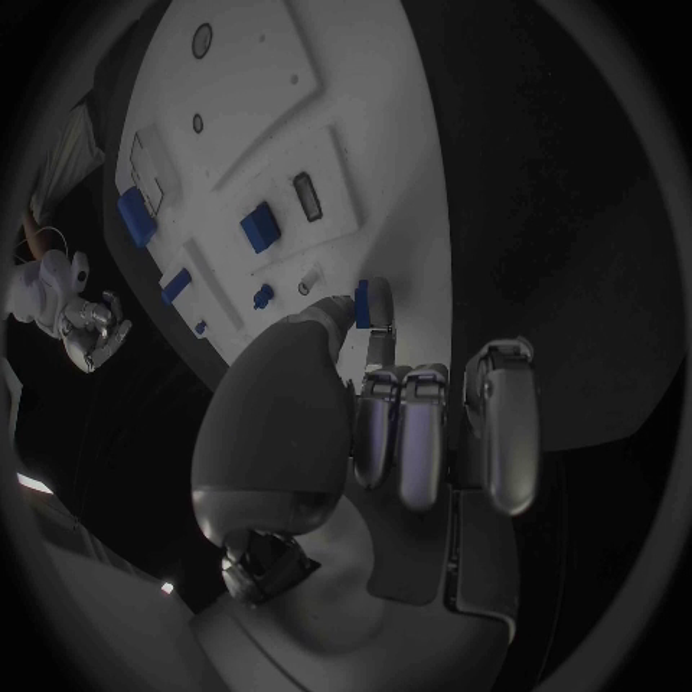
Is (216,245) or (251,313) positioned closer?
(216,245)

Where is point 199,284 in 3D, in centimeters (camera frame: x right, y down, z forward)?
(-17.3, -5.9, 18.4)

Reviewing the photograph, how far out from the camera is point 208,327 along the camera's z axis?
24.2 centimetres

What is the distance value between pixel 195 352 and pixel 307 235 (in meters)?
0.450

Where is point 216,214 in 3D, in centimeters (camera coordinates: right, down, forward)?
(-11.6, -9.4, 13.4)

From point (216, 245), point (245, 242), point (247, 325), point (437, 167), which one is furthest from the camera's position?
point (247, 325)

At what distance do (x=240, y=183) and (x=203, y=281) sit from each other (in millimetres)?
110

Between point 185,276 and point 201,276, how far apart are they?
0.024 meters

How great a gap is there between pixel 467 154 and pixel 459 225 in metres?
0.034

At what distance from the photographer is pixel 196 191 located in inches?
4.79

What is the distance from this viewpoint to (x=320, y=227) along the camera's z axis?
113mm

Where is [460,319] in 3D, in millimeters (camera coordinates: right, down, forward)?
(86, -18, 137)

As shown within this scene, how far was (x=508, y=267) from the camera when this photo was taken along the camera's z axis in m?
0.099

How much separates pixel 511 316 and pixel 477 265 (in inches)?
1.83

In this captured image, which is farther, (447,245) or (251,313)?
(251,313)

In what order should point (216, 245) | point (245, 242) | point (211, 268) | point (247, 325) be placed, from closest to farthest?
point (245, 242) → point (216, 245) → point (211, 268) → point (247, 325)

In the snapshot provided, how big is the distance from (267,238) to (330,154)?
5.8cm

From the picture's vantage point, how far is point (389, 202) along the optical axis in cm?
9.9

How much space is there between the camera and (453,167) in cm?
7.8

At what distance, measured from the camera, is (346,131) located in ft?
0.263

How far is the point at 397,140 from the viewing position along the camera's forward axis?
0.252 feet

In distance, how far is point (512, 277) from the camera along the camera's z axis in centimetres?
10.1

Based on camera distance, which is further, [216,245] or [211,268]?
[211,268]
